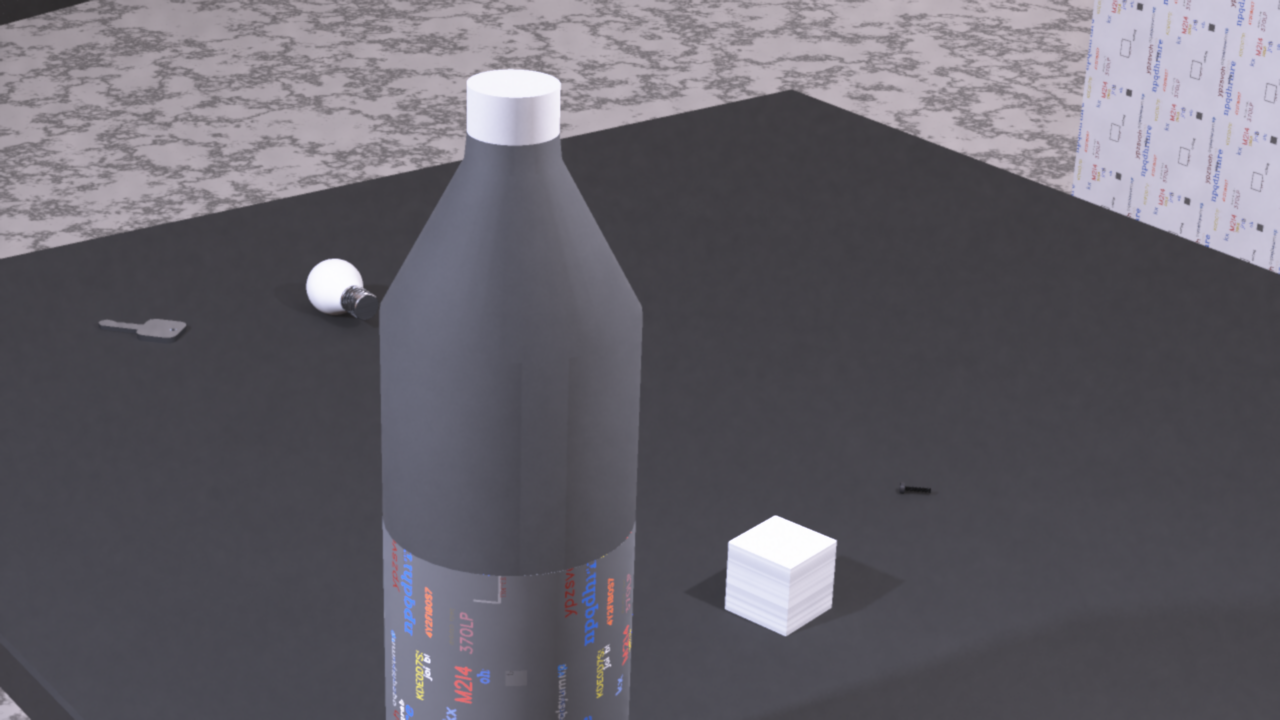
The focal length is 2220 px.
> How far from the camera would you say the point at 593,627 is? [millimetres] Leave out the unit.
759
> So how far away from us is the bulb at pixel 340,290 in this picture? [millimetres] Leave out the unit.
1302
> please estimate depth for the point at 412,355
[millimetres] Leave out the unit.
717
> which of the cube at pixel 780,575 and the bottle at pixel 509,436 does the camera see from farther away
cube
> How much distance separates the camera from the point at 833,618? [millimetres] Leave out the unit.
1022
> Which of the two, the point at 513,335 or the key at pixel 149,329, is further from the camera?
key at pixel 149,329
